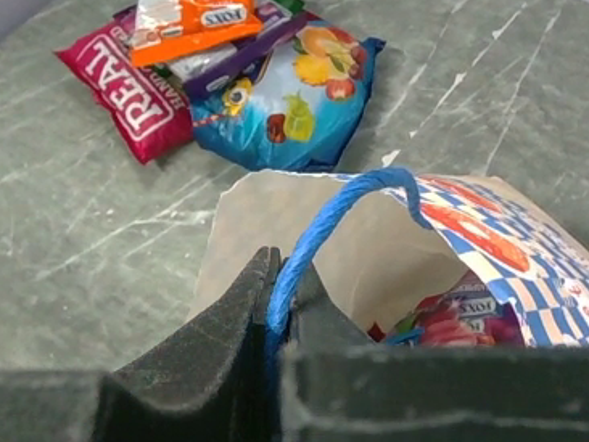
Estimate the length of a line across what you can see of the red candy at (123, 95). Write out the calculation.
Physical span ≈ 6.1 cm
Opposite edges: (106, 109), (153, 72)
Apparent span = sqrt((153 - 106)^2 + (109 - 72)^2) = 60 px
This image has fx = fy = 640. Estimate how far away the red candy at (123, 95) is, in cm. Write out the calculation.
Distance from the camera = focal length * physical span / apparent span = 640 * 6.1 / 60 = 65.1 cm
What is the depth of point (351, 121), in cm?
60.2
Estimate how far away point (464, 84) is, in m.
0.645
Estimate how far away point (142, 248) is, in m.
0.600
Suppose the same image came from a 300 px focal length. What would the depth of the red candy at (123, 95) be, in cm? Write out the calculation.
Distance from the camera = focal length * physical span / apparent span = 300 * 6.1 / 60 = 30.5 cm
